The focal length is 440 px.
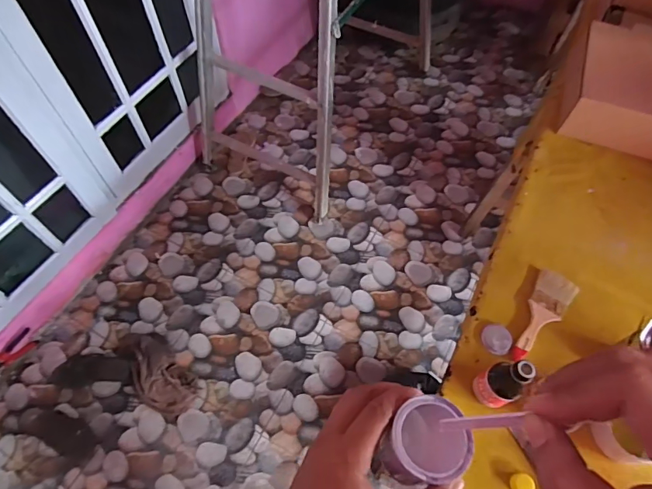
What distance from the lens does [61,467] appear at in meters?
1.252

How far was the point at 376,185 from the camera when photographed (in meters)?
1.760

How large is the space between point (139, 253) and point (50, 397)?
52.8 centimetres

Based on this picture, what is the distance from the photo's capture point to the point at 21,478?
1.237 meters

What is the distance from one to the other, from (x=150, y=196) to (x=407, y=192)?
99.3 centimetres

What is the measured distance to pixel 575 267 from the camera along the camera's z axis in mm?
802

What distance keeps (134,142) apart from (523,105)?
165.0 centimetres

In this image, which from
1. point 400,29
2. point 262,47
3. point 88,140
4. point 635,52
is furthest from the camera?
point 400,29

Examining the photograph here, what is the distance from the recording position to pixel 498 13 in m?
2.367

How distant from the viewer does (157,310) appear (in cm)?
148.5

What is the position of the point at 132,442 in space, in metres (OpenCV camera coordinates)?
(-0.572, 0.584, 1.292)

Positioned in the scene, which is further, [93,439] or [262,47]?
[262,47]

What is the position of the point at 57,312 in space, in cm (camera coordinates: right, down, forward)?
(-88.8, 22.5, 144.7)

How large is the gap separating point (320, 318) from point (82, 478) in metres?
0.832

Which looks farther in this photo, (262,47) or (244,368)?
(262,47)

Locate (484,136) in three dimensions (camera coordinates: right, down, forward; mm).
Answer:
(695, -471, 1915)

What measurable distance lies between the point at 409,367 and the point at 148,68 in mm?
1258

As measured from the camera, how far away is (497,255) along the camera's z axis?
0.800 metres

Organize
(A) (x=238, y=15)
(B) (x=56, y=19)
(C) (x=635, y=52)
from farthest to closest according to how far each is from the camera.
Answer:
1. (A) (x=238, y=15)
2. (B) (x=56, y=19)
3. (C) (x=635, y=52)

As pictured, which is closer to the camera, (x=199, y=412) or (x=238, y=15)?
(x=199, y=412)

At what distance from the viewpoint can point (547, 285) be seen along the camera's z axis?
758mm

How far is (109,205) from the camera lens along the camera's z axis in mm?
1458

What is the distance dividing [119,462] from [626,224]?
142.3cm
